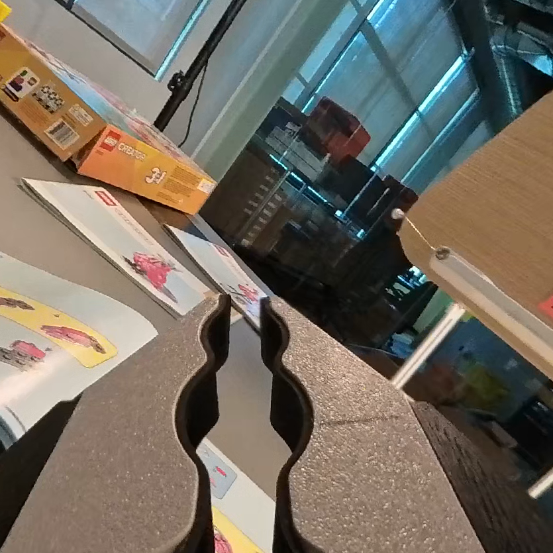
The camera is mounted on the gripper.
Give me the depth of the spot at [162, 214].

~67.8 centimetres

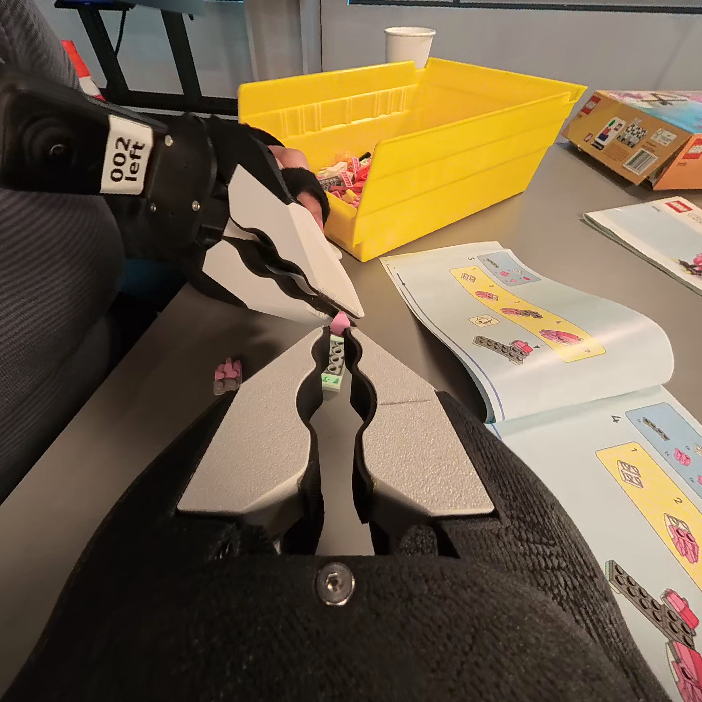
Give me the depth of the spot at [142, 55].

~226.7 centimetres

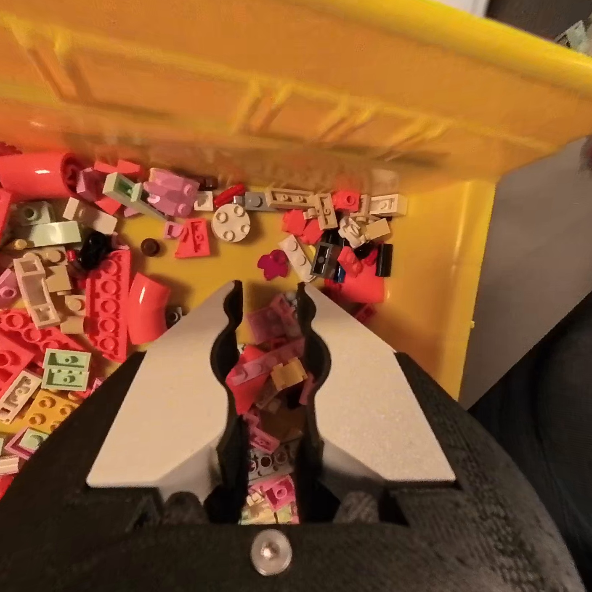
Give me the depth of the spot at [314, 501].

~17.9 centimetres

